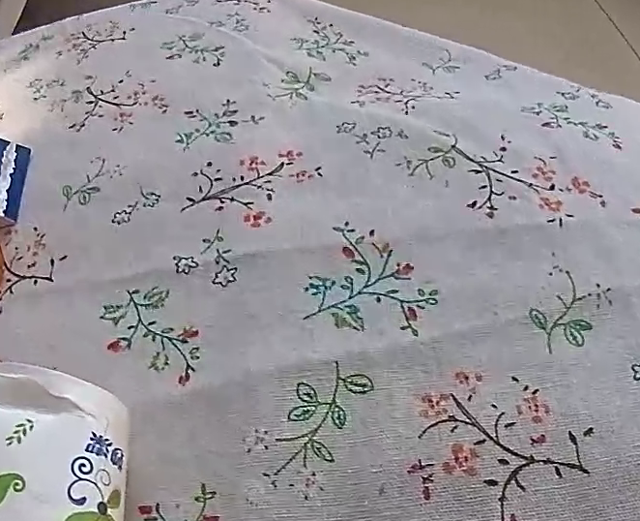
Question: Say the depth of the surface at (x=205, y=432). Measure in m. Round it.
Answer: approximately 0.18 meters

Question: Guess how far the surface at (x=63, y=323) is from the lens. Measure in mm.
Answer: approximately 218 millimeters

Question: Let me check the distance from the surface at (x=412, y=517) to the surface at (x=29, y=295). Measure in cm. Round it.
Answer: approximately 18 centimeters

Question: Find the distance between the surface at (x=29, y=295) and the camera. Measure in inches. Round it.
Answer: approximately 9 inches

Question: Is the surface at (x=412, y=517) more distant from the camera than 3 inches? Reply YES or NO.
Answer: YES

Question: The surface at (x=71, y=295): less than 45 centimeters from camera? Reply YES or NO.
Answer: YES

